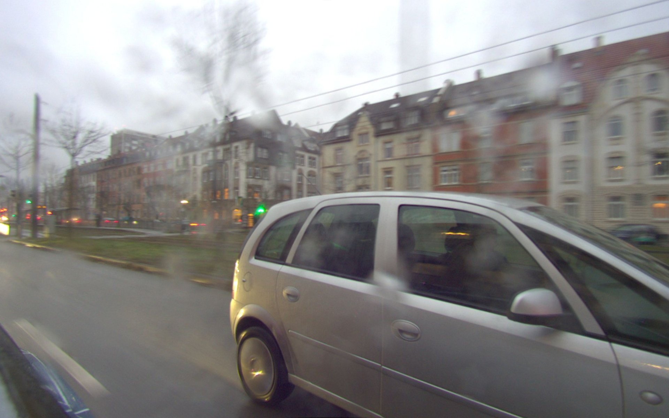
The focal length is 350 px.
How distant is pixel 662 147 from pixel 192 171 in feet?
225

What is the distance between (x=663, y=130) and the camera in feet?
89.1

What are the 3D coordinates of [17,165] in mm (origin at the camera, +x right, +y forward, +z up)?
(-22008, 24519, 2868)

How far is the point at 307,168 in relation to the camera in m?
70.3

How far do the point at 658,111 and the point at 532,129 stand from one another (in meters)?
8.62

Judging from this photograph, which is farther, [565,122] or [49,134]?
[565,122]

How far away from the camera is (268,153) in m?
62.2

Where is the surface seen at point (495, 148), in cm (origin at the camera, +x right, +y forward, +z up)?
(1650, 3458, 573)

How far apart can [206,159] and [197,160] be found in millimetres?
2970

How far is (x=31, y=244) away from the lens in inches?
717

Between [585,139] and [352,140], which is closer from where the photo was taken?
[585,139]

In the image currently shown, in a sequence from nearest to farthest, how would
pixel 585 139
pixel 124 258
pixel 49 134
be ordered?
pixel 124 258 → pixel 49 134 → pixel 585 139

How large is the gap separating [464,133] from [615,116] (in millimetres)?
12267

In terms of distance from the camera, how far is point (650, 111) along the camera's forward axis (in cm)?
2755

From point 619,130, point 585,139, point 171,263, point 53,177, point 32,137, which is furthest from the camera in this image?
point 53,177

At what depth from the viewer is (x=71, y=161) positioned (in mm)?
17693

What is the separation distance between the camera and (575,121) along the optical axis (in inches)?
1207

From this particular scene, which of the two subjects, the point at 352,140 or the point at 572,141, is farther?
the point at 352,140

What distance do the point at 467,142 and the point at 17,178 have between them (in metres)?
38.8

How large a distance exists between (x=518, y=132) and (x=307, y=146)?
44.1 metres

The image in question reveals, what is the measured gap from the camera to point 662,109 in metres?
27.2

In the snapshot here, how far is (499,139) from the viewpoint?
113ft

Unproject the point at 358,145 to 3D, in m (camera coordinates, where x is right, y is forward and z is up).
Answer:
(3.81, 44.86, 7.77)
